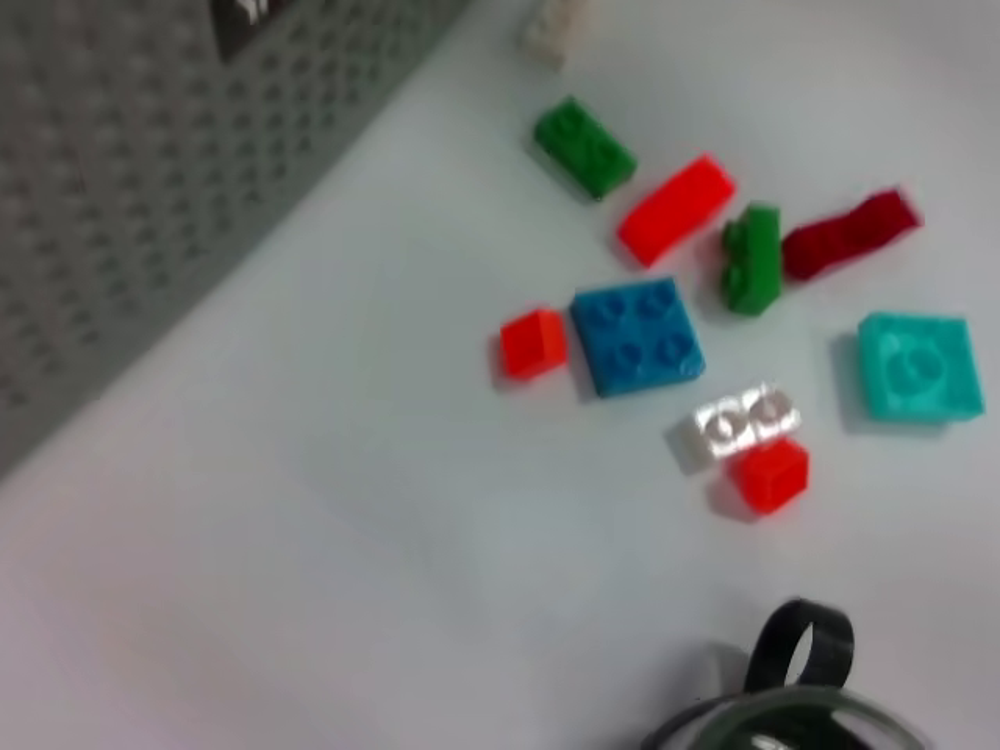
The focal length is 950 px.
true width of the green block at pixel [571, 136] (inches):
0.7
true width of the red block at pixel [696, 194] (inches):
0.6
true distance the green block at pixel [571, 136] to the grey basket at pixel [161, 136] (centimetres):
14.5
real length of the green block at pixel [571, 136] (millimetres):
32
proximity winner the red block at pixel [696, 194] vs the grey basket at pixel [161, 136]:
grey basket
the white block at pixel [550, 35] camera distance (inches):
12.1
